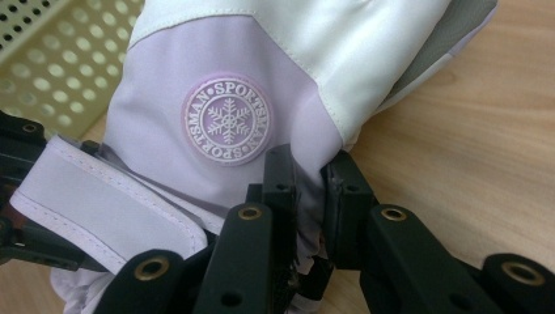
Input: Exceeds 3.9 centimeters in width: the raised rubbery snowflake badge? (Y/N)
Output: N.
